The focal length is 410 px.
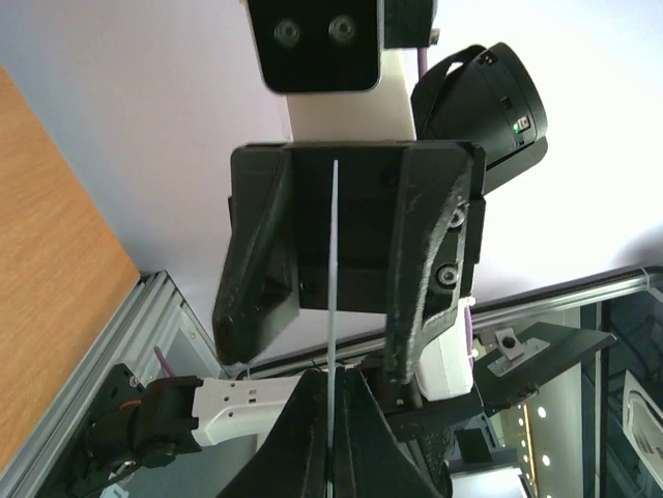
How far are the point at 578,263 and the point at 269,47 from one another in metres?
0.789

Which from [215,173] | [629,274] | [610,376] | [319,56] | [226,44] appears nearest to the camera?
[319,56]

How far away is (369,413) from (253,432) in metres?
0.434

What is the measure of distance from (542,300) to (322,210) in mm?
751

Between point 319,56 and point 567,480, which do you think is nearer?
point 319,56

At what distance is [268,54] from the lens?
0.445 feet

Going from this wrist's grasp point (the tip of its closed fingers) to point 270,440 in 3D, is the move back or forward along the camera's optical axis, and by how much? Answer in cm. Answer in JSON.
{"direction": "back", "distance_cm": 3.4}

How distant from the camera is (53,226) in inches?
20.61

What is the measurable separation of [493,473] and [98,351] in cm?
345.6

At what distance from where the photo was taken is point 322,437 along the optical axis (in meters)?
0.068

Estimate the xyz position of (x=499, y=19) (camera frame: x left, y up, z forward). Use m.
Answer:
(-0.229, 0.302, 0.536)

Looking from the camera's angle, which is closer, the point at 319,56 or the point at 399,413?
the point at 319,56

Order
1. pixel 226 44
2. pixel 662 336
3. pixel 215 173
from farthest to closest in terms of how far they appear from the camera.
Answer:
pixel 662 336 → pixel 215 173 → pixel 226 44

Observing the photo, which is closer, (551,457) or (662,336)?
(662,336)

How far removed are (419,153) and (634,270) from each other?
2.780 ft

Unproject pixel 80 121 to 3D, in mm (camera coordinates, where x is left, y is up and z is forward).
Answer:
(369, 184, 597)

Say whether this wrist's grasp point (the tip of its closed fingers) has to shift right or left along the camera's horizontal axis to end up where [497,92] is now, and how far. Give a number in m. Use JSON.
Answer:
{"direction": "right", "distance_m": 0.085}

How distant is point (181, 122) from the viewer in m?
0.605

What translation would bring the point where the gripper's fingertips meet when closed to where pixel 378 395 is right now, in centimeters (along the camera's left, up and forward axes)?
(-5.6, -13.3, 35.7)

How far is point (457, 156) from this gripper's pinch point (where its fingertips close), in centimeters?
7.9

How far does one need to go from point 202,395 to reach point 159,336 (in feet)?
0.828

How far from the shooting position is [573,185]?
0.667 meters

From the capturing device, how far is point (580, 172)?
655 mm

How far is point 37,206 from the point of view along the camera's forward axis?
0.508 metres

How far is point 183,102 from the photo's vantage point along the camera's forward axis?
59.0 cm

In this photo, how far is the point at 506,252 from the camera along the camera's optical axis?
2.406ft

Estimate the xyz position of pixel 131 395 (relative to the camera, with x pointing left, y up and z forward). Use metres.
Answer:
(0.276, -0.209, 0.563)
